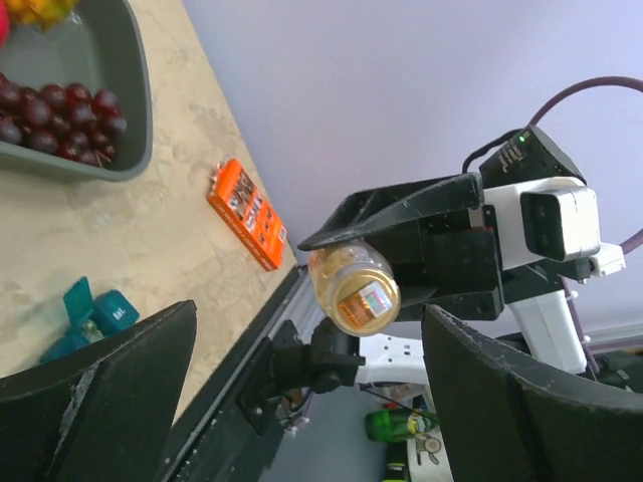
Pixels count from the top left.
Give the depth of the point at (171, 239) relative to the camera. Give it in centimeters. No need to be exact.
50 cm.
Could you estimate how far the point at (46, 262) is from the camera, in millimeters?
346 mm.
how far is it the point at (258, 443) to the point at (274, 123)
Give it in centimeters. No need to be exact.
56 cm.
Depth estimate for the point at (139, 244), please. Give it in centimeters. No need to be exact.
45 cm.
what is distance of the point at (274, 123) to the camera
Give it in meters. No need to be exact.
0.76 m.
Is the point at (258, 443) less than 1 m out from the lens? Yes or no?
Yes.
